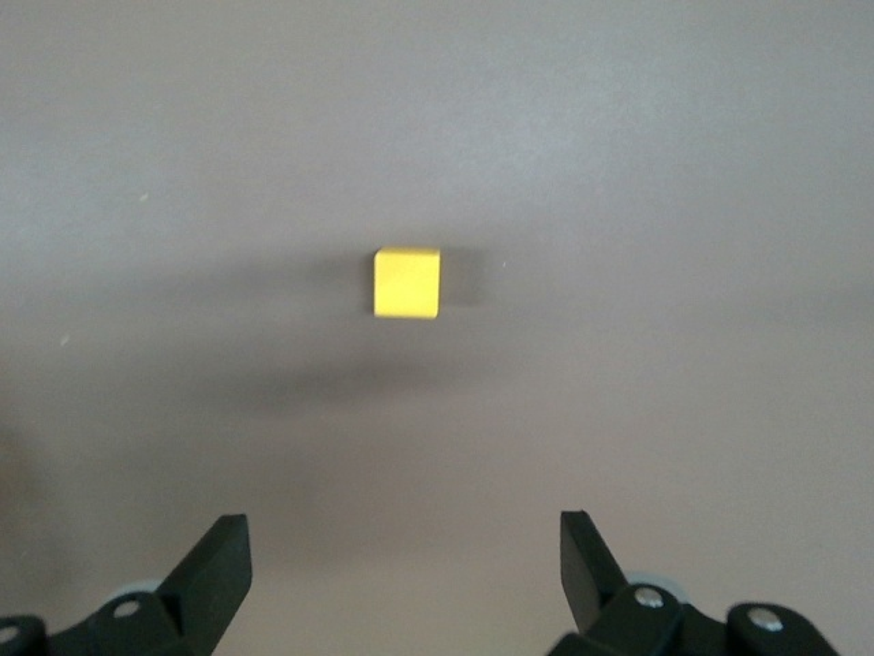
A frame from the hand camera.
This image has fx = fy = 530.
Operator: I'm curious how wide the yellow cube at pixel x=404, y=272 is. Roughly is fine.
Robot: 51 mm
